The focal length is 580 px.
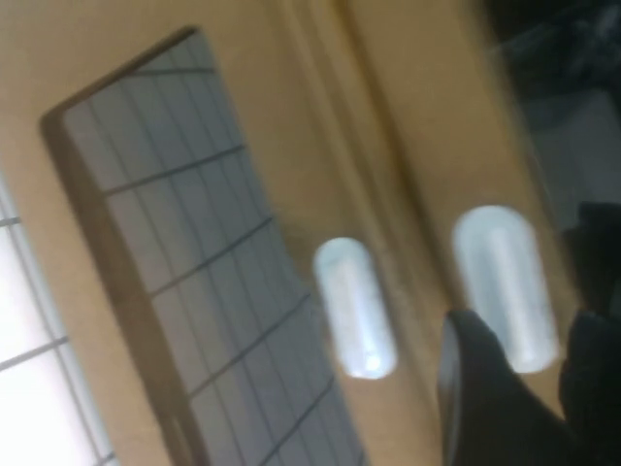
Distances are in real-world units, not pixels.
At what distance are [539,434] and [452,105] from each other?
0.087 meters

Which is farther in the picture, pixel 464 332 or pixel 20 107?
pixel 20 107

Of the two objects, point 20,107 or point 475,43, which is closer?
point 475,43

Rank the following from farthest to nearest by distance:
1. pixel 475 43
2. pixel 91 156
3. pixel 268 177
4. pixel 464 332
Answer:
pixel 91 156, pixel 268 177, pixel 475 43, pixel 464 332

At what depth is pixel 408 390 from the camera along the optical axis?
0.158m

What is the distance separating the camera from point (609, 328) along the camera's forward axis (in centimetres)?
10.3

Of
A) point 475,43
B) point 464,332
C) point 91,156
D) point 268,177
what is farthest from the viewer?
point 91,156

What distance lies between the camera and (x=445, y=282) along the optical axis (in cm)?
14.7

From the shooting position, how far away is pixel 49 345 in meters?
0.230

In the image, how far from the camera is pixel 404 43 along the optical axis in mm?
140

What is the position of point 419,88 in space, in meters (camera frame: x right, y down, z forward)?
(0.028, -0.036, 0.141)

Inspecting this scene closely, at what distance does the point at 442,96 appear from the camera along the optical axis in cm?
13.9

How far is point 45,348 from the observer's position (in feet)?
0.748

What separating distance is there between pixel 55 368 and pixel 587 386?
19.1cm

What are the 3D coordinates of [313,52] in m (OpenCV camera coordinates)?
(0.003, -0.046, 0.146)

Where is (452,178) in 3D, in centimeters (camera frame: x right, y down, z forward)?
(3.6, -1.5, 14.2)

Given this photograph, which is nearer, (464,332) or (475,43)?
(464,332)

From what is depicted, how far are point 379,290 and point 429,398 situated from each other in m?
0.031

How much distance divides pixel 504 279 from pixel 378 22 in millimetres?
68

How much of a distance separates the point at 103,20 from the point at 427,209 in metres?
0.115

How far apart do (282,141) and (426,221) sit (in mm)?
44

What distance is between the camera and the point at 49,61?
0.651 feet

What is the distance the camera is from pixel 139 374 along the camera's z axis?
0.214 metres
